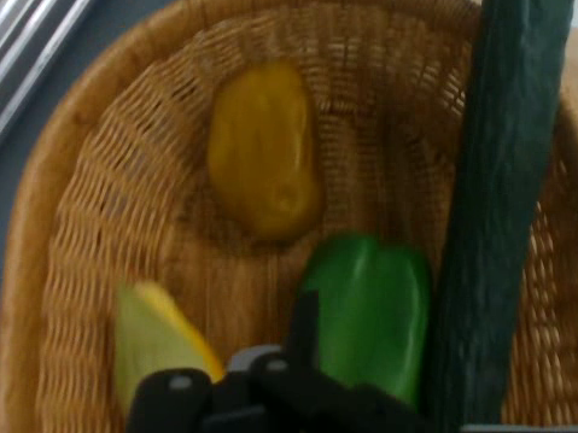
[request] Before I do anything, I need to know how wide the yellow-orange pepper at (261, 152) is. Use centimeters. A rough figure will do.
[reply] Side to side, the width of the yellow-orange pepper at (261, 152) is about 5 centimeters.
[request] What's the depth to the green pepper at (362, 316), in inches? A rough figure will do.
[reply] Seen from the camera, the green pepper at (362, 316) lies at a depth of 12 inches.
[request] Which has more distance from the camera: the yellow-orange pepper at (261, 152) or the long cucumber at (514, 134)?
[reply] Of the two, the long cucumber at (514, 134) and the yellow-orange pepper at (261, 152), the farther is the yellow-orange pepper.
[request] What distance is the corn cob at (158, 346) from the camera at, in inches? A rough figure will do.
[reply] From the viewpoint of this photo, the corn cob at (158, 346) is 13 inches away.
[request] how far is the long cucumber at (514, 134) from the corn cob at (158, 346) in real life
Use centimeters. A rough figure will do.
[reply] The real-world distance between the corn cob at (158, 346) and the long cucumber at (514, 134) is approximately 18 centimeters.
